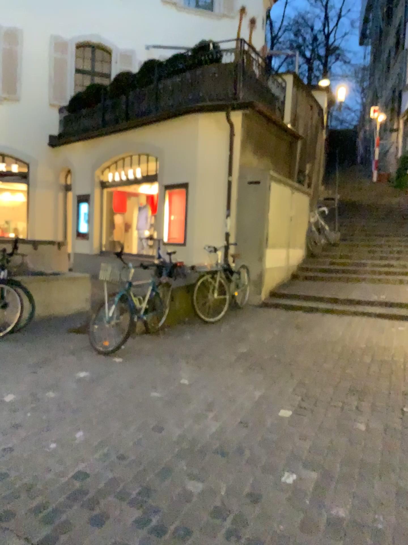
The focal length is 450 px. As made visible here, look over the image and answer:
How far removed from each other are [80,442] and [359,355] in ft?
9.76

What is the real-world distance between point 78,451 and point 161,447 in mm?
498

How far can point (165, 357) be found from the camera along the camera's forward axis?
4539mm

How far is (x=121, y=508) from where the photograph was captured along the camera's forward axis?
223cm

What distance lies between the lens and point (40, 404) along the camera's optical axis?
133 inches

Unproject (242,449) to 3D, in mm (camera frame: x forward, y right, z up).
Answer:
(2814, 242, -1129)

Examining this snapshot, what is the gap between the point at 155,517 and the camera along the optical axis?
219 centimetres

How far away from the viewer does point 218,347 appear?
4.87 meters

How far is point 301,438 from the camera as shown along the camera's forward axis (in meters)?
2.96

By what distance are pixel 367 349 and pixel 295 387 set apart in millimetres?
1383

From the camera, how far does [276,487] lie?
243 cm

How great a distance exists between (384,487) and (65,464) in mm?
1765

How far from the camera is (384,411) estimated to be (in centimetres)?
341

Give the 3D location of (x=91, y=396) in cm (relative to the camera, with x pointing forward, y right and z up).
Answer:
(357, -88, -101)

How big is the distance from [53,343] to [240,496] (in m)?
3.15

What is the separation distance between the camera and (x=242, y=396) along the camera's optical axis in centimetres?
365

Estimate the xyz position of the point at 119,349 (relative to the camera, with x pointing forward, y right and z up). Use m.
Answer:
(4.69, -0.87, -0.85)
